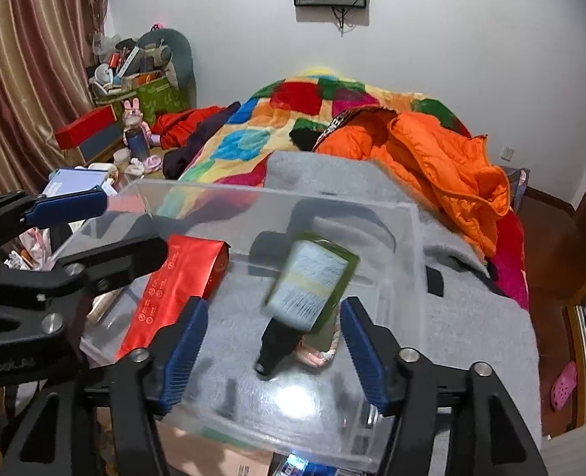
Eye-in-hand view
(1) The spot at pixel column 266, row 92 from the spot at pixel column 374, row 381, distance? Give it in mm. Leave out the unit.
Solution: 827
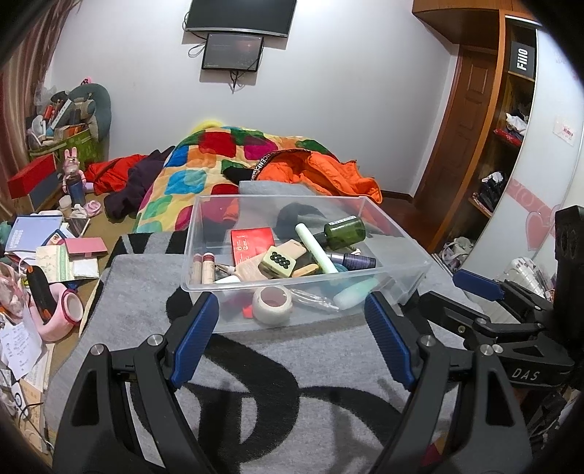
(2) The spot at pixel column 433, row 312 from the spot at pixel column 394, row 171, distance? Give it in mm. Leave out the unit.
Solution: 2391
